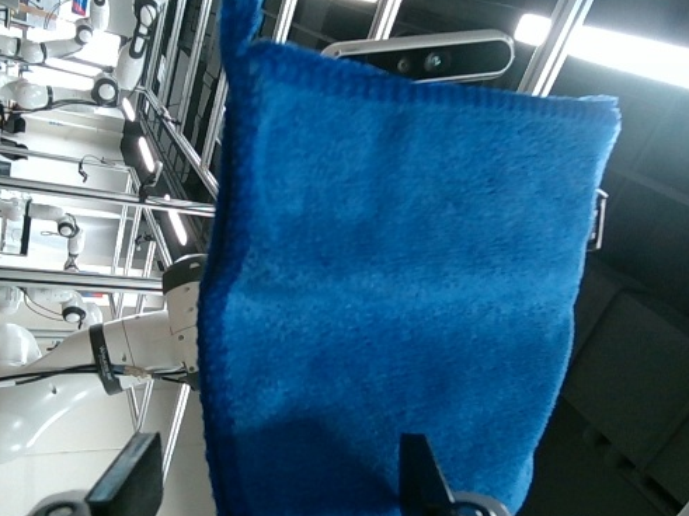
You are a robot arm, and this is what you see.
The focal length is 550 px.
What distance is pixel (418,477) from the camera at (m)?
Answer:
0.130 m.
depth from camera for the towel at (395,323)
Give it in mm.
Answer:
152 mm.
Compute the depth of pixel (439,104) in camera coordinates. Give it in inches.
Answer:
5.7 in.
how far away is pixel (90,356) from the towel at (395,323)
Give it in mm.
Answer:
765 mm.
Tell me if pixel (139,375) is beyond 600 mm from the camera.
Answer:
Yes.
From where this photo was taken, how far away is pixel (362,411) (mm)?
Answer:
149 mm.
